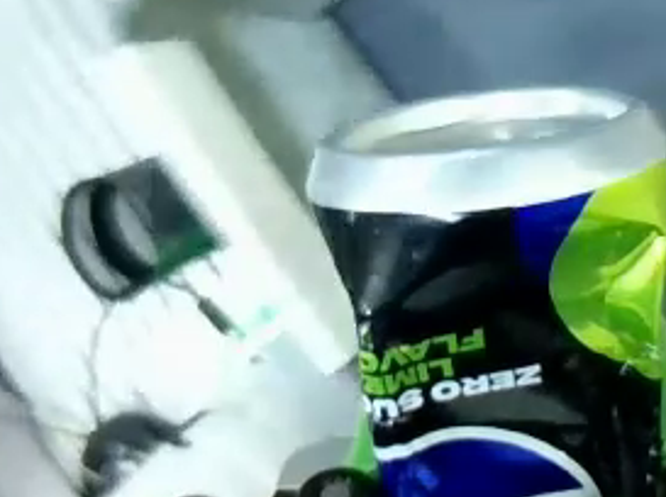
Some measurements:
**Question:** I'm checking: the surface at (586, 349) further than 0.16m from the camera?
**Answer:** no

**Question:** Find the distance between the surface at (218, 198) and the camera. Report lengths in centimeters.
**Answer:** roughly 27.5cm

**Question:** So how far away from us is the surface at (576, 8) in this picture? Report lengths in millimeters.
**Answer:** roughly 296mm

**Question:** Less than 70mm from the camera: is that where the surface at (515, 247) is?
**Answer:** no

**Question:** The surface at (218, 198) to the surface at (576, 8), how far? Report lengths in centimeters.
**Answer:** roughly 14.0cm

